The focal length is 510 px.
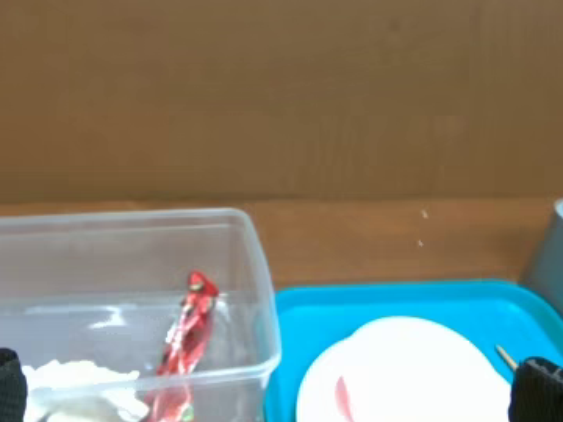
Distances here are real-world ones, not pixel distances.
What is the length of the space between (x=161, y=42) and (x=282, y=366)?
37.0cm

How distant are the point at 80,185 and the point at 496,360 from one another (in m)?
0.522

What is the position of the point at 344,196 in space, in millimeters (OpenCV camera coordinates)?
(86, -21, 701)

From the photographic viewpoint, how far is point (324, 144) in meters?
0.654

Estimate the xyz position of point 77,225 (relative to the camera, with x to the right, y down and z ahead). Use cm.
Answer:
(-18.0, 1.3, 44.4)

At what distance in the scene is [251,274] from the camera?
0.415 m

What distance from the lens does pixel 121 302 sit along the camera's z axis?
0.496 m

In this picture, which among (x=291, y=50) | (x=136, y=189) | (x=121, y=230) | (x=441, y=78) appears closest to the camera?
(x=121, y=230)

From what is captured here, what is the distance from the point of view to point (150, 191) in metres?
0.668

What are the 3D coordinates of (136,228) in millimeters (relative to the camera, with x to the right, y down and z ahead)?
(-131, 16, 456)

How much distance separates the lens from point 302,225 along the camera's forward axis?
0.649 meters

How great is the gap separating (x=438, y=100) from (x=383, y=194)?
14.6 cm

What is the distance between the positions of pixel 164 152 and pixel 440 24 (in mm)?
363

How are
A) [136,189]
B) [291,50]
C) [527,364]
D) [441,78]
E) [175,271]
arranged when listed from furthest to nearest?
1. [136,189]
2. [441,78]
3. [291,50]
4. [175,271]
5. [527,364]

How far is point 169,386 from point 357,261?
318 millimetres

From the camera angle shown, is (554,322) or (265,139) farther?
(265,139)

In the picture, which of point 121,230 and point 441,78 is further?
point 441,78

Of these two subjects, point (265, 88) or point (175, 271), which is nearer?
point (175, 271)

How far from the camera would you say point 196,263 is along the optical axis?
485 millimetres

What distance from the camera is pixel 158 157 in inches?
25.25

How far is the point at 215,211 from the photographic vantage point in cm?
46.4

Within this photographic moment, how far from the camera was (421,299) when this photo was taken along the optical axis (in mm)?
537

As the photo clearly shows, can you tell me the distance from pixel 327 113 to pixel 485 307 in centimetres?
28.7
